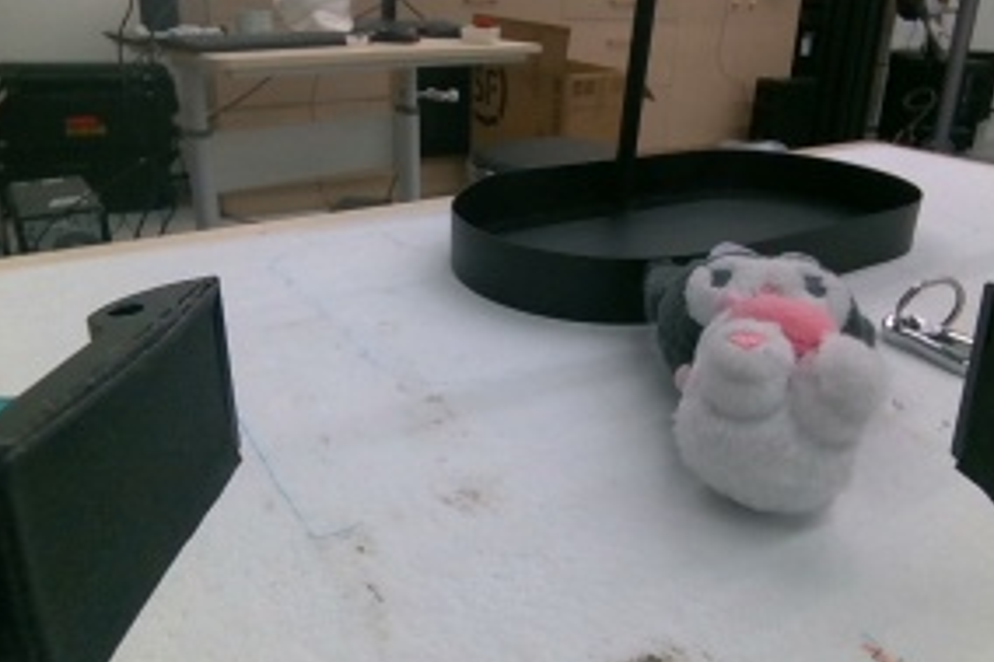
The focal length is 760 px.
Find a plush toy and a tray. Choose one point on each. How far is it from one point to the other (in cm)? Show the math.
Plush toy: at (761, 327), depth ≈ 19.6 cm
Tray: at (561, 229), depth ≈ 43.2 cm
Gap in the image plane ≈ 5.2 cm
Depth gap = 43.2 - 19.6 = 23.6 cm
Total distance = √(gap in the image plane² + depth gap²) = √(5.2² + 23.6²) = 24.2 cm
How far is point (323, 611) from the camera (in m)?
0.168
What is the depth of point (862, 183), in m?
0.495
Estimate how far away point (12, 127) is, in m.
2.297
